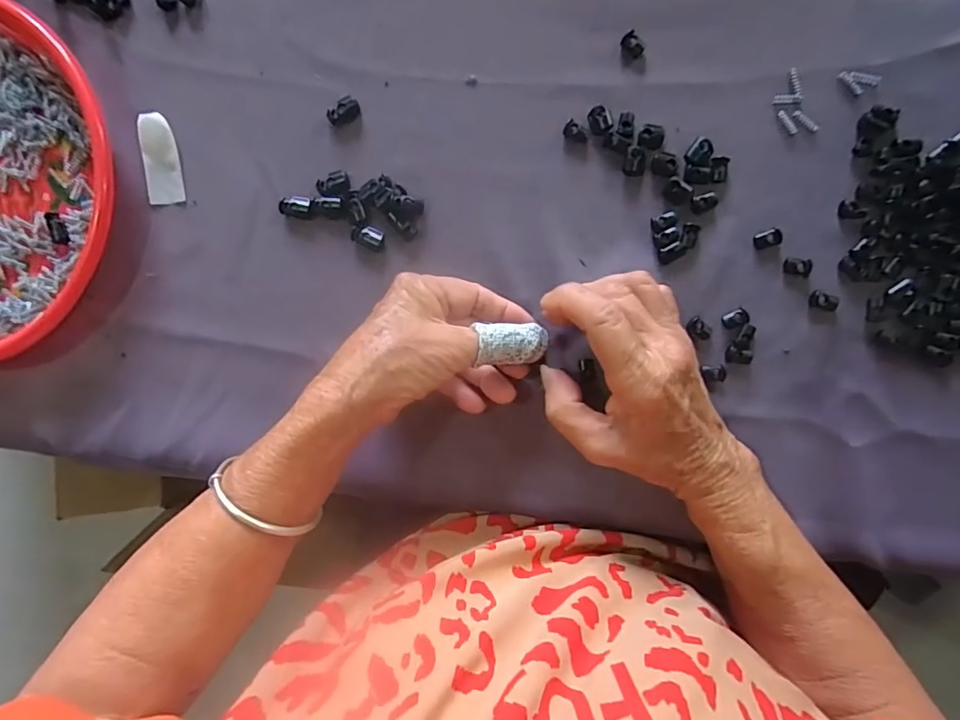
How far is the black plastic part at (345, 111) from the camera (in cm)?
31.7
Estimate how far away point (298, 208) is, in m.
0.322
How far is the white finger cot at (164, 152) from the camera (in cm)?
33.3
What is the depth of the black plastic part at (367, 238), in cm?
32.2
